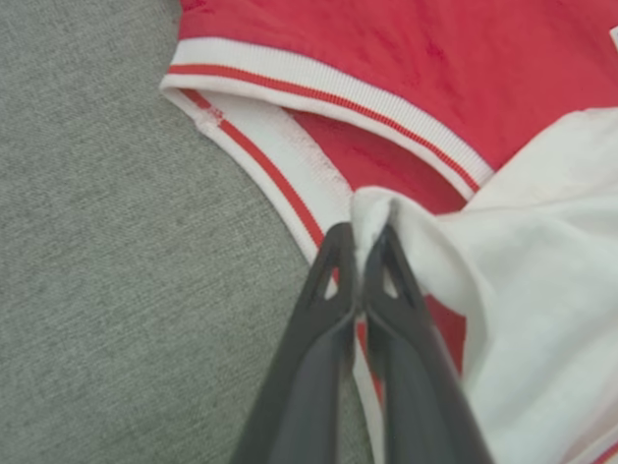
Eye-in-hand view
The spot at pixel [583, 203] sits 120 millimeters from the camera.
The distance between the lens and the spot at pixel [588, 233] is 120 millimeters.
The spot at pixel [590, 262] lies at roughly 117 millimeters from the camera.
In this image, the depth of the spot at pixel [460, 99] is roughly 148 millimeters.
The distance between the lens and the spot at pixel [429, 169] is 143 millimeters.
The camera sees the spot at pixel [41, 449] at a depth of 131 millimeters.
